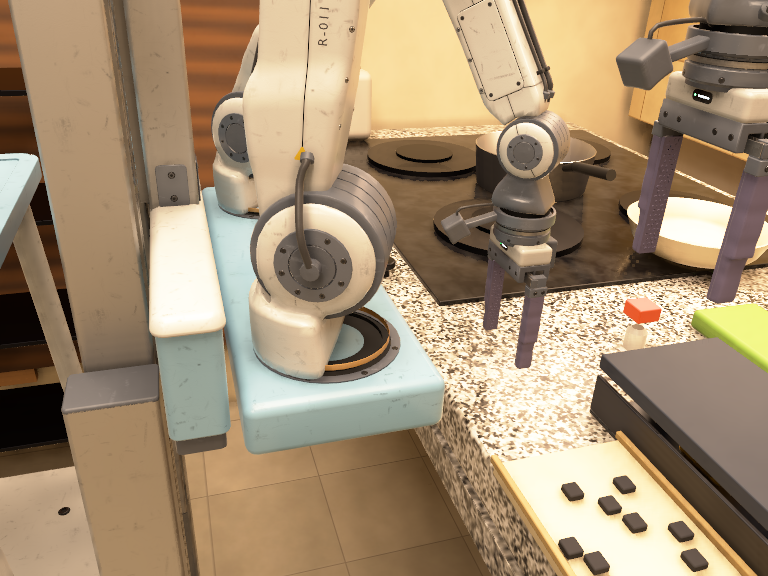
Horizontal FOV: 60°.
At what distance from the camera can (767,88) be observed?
1.445 ft

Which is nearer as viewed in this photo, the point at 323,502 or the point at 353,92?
the point at 353,92

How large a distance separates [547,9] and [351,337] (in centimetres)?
168.9

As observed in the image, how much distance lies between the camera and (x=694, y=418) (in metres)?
0.654

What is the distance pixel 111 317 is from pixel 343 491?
143.2 cm

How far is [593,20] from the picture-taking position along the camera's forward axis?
2.028 metres

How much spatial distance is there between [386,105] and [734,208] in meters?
1.587

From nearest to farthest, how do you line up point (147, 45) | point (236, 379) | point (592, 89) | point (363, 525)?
point (236, 379), point (147, 45), point (363, 525), point (592, 89)

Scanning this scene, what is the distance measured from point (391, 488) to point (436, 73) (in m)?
1.215

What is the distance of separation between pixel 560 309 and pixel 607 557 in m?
0.476

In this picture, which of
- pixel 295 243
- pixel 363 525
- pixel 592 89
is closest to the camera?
pixel 295 243

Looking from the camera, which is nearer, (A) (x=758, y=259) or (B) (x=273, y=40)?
(B) (x=273, y=40)

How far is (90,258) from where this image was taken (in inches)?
22.64

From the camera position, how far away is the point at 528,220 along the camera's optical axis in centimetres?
72.1

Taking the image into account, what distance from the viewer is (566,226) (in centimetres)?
125.8

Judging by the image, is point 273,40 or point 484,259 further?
point 484,259

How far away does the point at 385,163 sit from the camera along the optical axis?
5.160 feet

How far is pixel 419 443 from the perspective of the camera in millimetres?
2113

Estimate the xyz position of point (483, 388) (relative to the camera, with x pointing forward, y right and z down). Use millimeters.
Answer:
(822, 122, 123)

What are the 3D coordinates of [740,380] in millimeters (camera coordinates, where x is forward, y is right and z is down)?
(716, 381, 99)

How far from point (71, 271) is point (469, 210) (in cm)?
87.0

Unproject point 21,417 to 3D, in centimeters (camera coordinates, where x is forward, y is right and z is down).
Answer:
(179.9, -97.5, 34.8)

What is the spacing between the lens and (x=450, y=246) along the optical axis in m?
1.185
